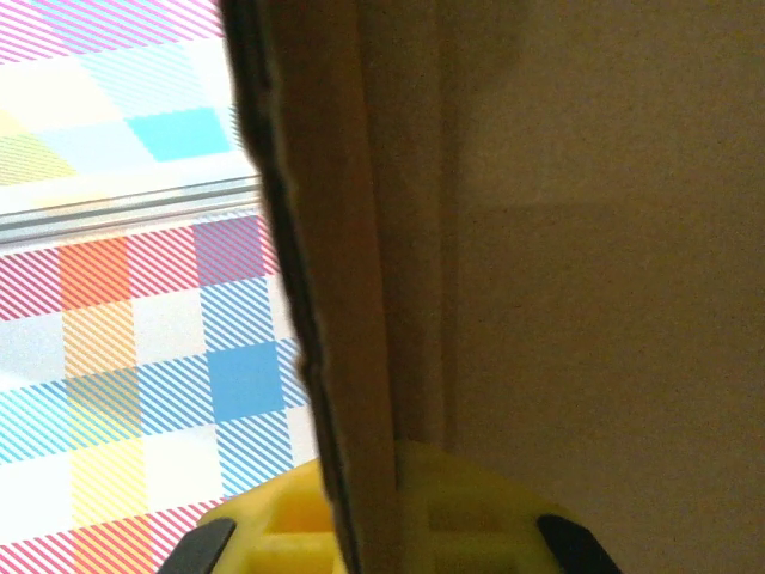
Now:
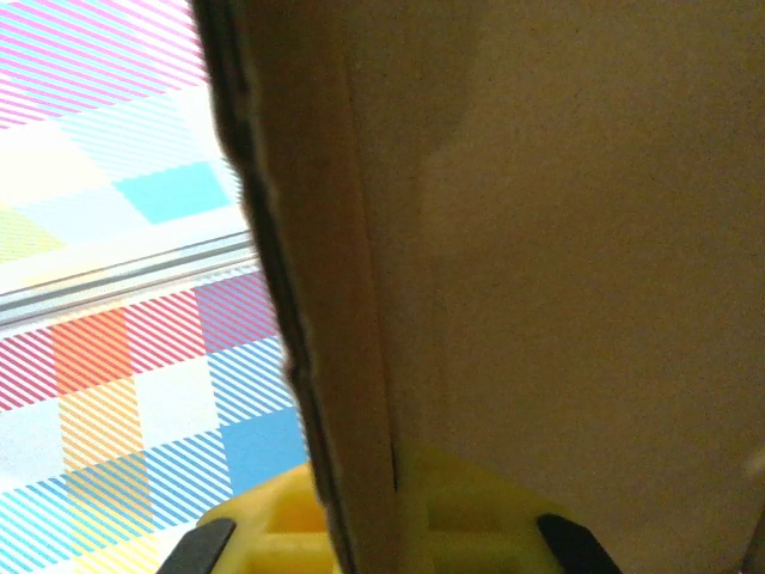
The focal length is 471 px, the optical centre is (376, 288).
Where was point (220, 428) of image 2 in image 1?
[206, 354]
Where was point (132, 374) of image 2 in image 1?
[130, 298]
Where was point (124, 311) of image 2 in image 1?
[127, 240]
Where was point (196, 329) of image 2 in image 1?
[191, 263]
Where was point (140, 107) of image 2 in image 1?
[154, 52]
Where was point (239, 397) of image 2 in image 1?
[226, 328]
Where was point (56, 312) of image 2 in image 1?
[64, 235]
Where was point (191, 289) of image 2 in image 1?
[190, 227]
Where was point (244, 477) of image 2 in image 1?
[225, 399]
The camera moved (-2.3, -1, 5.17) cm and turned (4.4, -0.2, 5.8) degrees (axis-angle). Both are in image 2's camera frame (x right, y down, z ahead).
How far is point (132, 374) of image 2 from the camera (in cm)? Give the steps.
Same point in image 1: (130, 298)
Lens distortion: small
Corrected for the turn = (130, 298) rotated by (-4.4, 0.2, -5.8) degrees = (135, 359)
Shift in y = 359 − 374 = -15 px
Pixels from centre = 359 − 288 = 71 px
Depth = (focal length × move down − pixels from centre × move ahead) ÷ shift = (471 × (-1) − 71 × 5.17) ÷ (-15) = (-471 − 367.07) ÷ (-15) = -838.07 ÷ (-15) = 55.9 cm
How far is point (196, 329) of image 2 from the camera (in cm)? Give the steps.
Same point in image 1: (191, 263)
Lens distortion: small
Corrected for the turn = (191, 263) rotated by (-4.4, 0.2, -5.8) degrees = (193, 318)
Shift in y = 318 − 329 = -11 px
Pixels from centre = 318 − 288 = 30 px
Depth = (focal length × move down − pixels from centre × move ahead) ÷ shift = (471 × (-1) − 30 × 5.17) ÷ (-11) = (-471 − 155.1) ÷ (-11) = -626.1 ÷ (-11) = 56.9 cm
